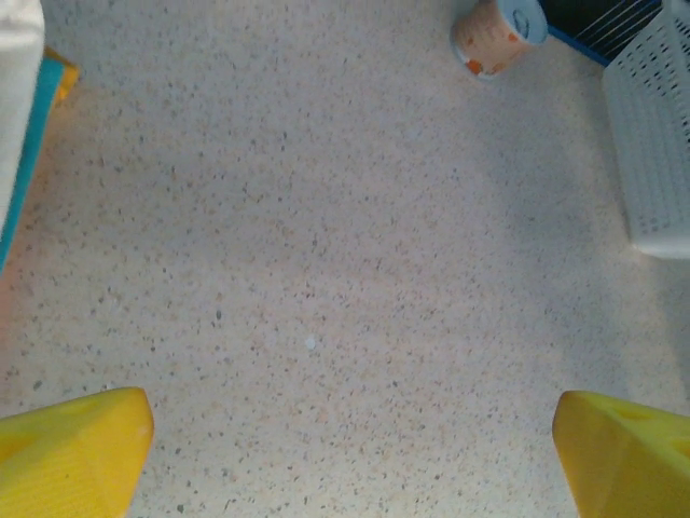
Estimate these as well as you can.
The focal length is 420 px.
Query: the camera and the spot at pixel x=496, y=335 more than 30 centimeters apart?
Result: Yes.
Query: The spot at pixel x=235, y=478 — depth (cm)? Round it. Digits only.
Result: 24
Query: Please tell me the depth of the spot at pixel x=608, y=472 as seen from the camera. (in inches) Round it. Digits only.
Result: 3
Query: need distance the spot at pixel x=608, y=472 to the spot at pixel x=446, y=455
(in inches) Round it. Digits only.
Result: 10
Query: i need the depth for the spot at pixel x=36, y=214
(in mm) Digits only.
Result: 222
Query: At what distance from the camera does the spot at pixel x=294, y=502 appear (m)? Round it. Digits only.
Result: 0.25
